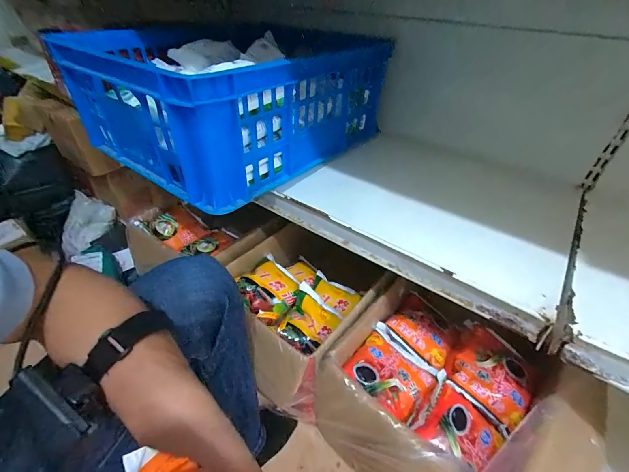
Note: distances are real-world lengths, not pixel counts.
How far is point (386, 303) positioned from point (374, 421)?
0.20 meters

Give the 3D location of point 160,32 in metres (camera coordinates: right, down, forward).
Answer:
(-0.304, -0.401, 0.620)

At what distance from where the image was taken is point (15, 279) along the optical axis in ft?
0.83

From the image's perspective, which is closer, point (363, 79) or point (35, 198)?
point (363, 79)

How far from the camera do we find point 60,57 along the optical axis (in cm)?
47.1

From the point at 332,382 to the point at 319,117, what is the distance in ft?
1.42

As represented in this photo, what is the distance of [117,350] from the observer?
0.26m

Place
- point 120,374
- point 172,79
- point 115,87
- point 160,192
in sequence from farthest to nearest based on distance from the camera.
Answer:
1. point 160,192
2. point 115,87
3. point 172,79
4. point 120,374

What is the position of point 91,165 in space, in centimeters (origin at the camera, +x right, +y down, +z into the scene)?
(-71.3, -22.6, 100.7)

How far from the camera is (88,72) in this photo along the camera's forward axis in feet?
1.50

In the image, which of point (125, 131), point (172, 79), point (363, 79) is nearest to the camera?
point (172, 79)

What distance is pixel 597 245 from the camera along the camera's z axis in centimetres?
56.6

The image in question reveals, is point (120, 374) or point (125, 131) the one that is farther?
point (125, 131)

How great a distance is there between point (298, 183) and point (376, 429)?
15.17 inches

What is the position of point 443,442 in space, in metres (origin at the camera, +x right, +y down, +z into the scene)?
(0.168, 0.268, 0.409)

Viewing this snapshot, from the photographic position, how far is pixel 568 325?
0.33 metres

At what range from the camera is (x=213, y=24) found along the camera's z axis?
1.758ft

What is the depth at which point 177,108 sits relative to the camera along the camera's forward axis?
0.38m

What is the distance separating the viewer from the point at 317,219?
19.00 inches

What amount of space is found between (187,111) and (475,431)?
0.56m

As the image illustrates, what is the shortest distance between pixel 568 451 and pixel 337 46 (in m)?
0.64

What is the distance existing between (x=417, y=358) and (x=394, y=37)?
0.53m

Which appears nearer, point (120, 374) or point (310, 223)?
point (120, 374)
